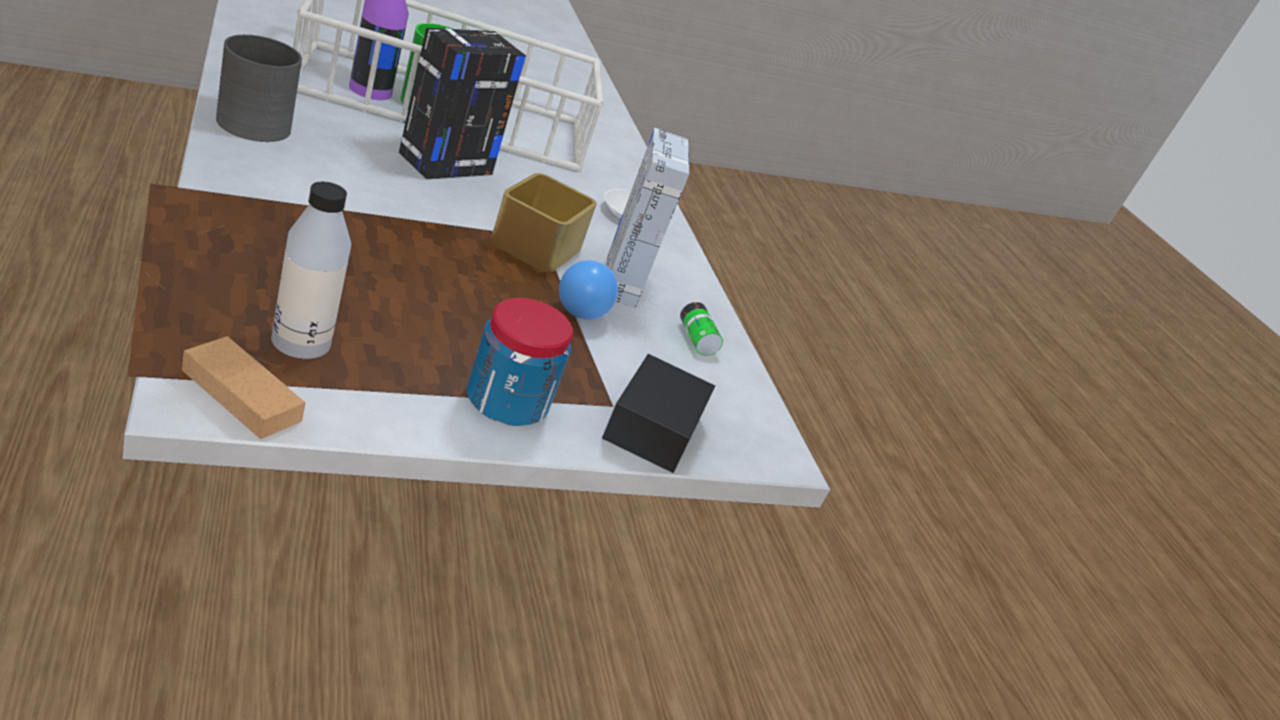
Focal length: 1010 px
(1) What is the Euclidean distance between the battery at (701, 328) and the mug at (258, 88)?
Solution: roughly 0.58 m
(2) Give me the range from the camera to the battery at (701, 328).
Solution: roughly 1.14 m
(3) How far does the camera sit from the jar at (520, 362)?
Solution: roughly 0.89 m
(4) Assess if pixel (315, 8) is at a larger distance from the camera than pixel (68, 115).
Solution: no
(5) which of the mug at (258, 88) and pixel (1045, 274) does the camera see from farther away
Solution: pixel (1045, 274)
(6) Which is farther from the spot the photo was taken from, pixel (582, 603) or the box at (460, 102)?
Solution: pixel (582, 603)
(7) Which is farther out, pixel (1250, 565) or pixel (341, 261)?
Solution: pixel (1250, 565)
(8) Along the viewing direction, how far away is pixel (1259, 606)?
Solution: roughly 2.88 m
